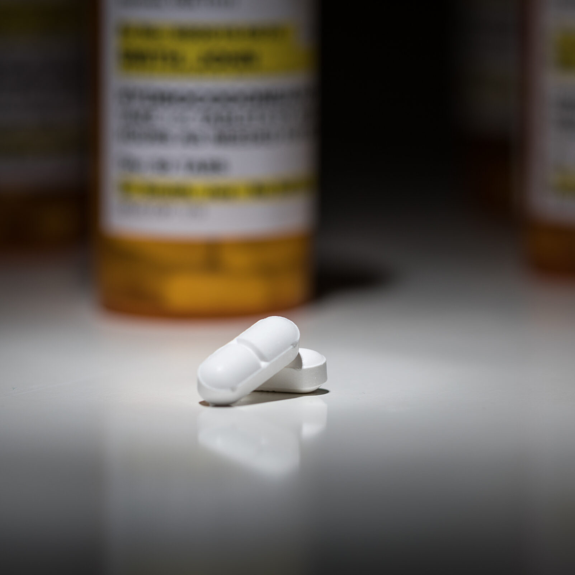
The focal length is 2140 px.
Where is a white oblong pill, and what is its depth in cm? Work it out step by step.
Position in the image: (248, 360)
Endpoints: (200, 394), (296, 325)
Apparent span = sqrt((296 - 200)^2 + (394 - 325)^2) = 118 px
Physical span ≈ 1.5 cm
Depth = focal length * physical span / apparent span = 2140 * 1.5 / 118 = 27.2 cm
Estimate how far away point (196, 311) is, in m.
0.309
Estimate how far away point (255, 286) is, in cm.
31.1
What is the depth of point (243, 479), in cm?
24.5
